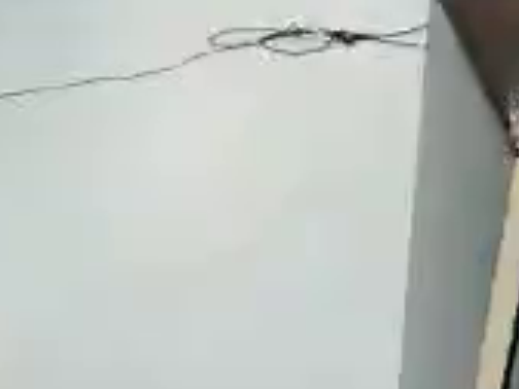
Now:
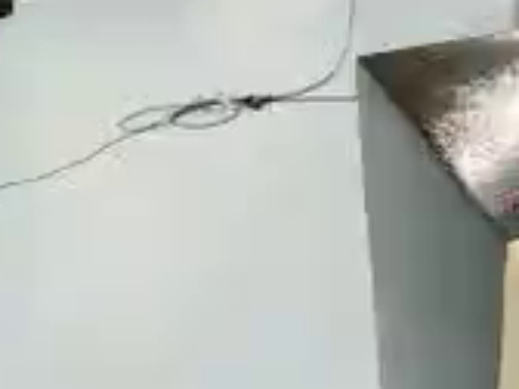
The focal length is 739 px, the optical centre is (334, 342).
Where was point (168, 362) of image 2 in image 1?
[216, 270]
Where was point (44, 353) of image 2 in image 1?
[104, 242]
